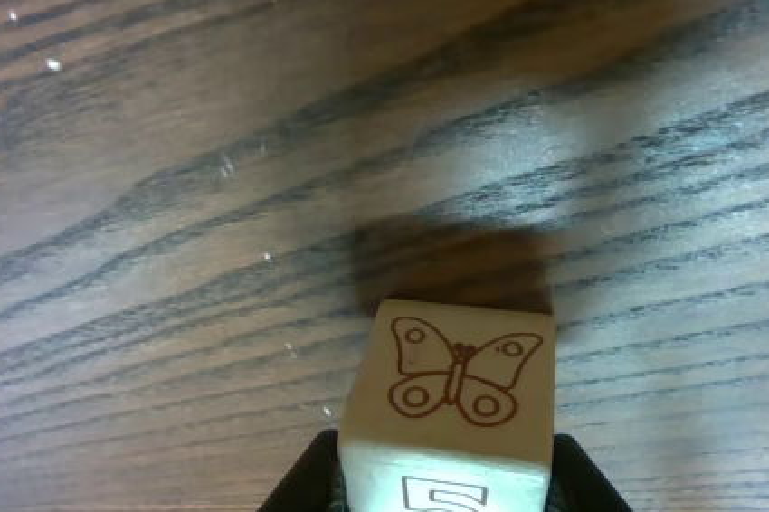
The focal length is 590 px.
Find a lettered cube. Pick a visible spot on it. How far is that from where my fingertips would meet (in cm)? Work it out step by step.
Where the fingertips would meet: pixel (464, 464), depth ≈ 9.5 cm
Lettered cube: pixel (447, 426), depth ≈ 8.5 cm
Ahead = object depth − fingertip depth = 8.5 − 9.5 = -1.0 cm
Right of the fingertips ≈ -0.2 cm
Down from the fingertips ≈ -0.9 cm
Straight-line distance = √(ahead² + right² + down²) = √((-1.0)² + (-0.2)² + (-0.9)²) = 1.4 cm
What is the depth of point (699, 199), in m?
0.084
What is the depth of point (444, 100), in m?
0.080
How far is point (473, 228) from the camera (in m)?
0.093
